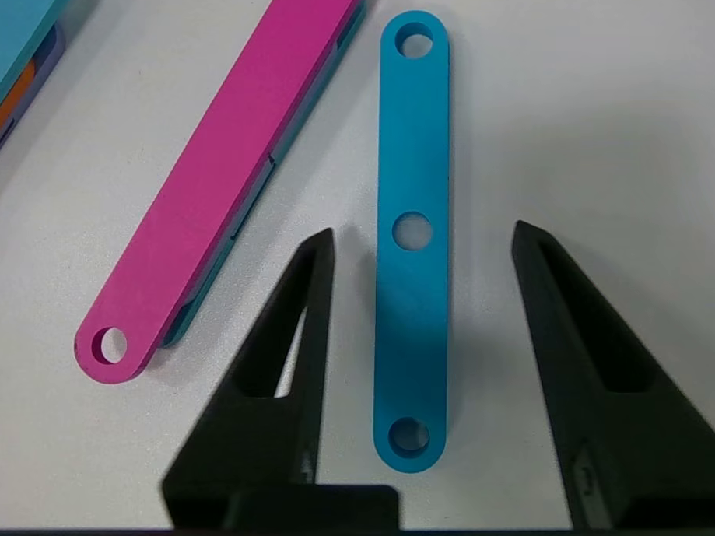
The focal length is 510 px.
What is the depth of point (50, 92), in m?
0.151
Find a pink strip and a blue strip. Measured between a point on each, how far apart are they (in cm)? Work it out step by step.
Pink strip: at (158, 270), depth ≈ 13.0 cm
Blue strip: at (414, 118), depth ≈ 13.2 cm
Difference across the image ≈ 7.7 cm
Depth difference = 13.2 − 13.0 = 0.2 cm
Distance = √(difference across the image² + depth difference²) = √(7.7² + 0.2²) = 7.7 cm
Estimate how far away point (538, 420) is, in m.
0.127
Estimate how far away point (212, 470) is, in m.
0.078
